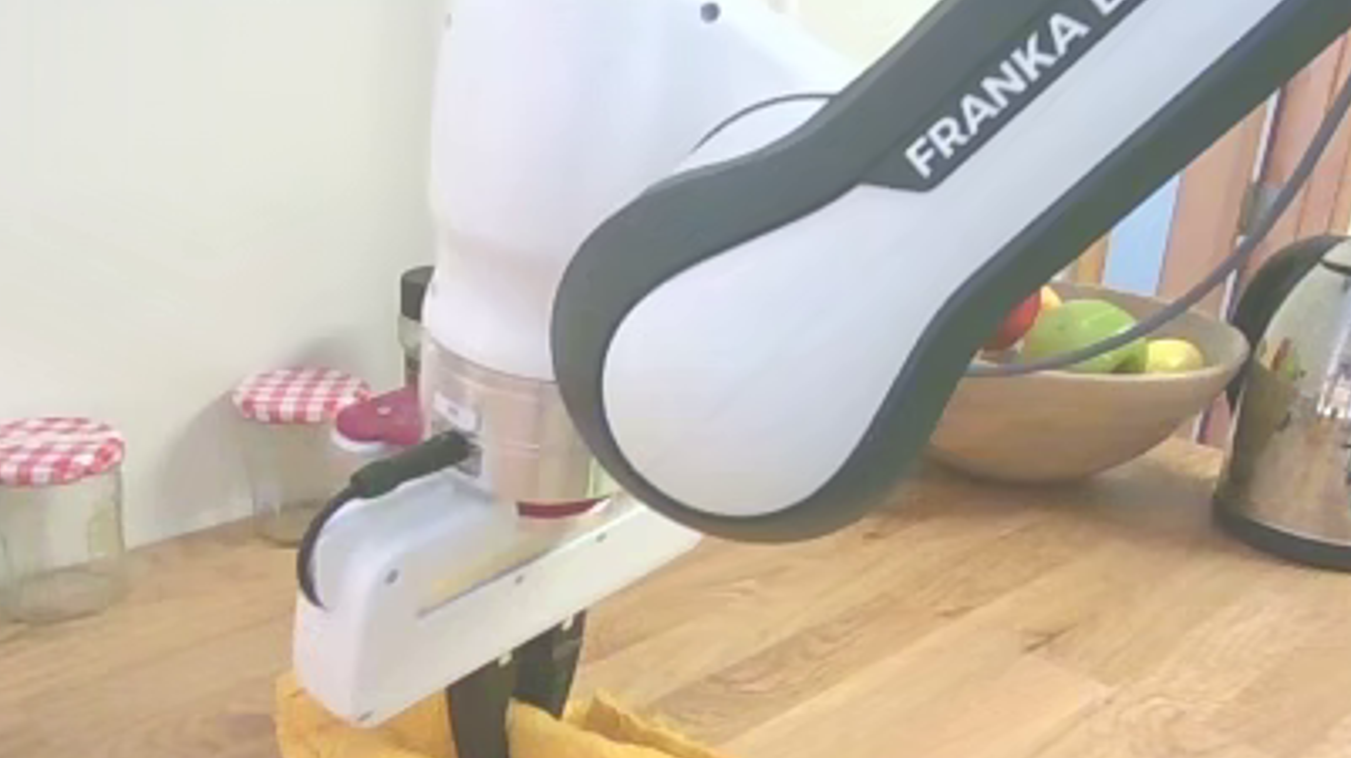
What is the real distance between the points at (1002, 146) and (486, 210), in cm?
17.3
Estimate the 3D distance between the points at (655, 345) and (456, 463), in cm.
15.4
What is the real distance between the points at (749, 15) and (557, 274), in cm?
9.5
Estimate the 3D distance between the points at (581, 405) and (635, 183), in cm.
9.4
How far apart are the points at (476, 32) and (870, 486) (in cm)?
17.9
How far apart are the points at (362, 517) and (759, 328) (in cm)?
17.7
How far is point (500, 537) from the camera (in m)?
0.468
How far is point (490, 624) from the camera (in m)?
0.488
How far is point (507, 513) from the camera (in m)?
0.464
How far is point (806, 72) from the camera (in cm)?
38.5
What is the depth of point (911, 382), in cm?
30.8
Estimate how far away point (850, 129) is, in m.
0.291
